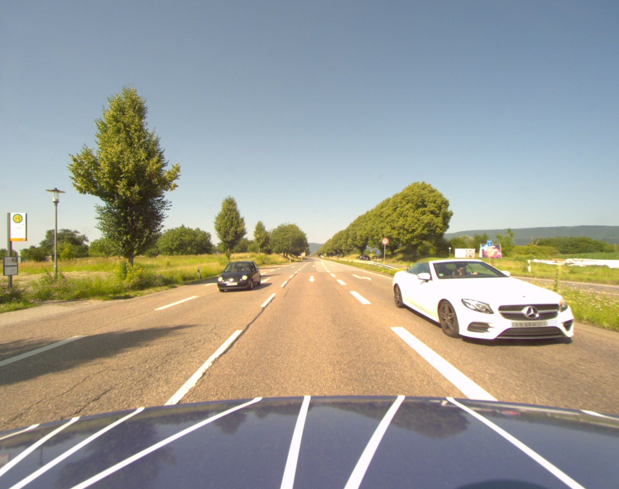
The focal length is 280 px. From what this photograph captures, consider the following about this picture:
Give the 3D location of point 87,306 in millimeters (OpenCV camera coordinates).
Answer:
(-8651, 2451, 10716)

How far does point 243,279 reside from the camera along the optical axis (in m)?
12.8

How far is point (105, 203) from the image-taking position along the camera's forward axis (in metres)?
15.7

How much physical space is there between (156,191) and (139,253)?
3.76 metres

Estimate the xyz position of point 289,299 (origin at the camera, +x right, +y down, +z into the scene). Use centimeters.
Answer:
(-73, 215, 1057)

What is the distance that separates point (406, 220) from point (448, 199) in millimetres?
8651

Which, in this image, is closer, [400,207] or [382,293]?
[382,293]

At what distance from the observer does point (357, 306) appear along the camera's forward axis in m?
8.71

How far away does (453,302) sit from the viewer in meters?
4.84

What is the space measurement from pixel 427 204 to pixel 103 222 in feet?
171

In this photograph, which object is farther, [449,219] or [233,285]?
[449,219]

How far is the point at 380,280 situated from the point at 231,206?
25.7 m

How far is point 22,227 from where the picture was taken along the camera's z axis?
9813 millimetres

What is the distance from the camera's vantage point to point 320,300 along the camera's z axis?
10.1m

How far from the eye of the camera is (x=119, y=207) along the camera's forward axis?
15.3 m

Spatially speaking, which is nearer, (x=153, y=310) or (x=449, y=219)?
(x=153, y=310)

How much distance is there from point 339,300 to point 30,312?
10711 millimetres

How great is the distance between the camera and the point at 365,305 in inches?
352

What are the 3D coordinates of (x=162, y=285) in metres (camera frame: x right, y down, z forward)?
(-9.33, 2.66, 17.50)

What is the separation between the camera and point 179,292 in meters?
14.6

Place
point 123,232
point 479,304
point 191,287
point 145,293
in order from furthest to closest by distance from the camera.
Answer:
point 191,287, point 123,232, point 145,293, point 479,304

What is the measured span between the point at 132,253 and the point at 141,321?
1047cm

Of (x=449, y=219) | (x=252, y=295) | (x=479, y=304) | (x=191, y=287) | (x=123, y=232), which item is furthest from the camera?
(x=449, y=219)
